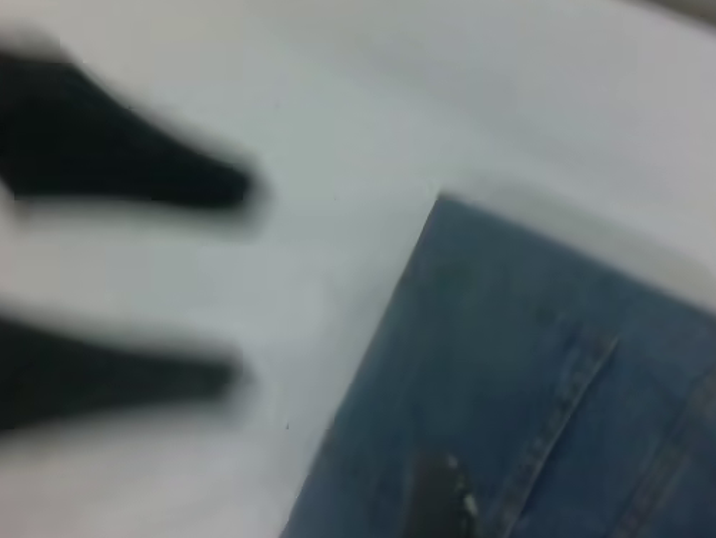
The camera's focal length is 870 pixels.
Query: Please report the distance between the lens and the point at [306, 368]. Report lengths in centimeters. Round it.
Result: Maybe 49 centimeters.
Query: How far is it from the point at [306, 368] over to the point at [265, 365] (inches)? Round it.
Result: Close to 1 inch.
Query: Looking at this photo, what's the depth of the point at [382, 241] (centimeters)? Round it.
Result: I'd estimate 50 centimeters.
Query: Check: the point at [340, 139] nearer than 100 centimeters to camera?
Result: Yes.
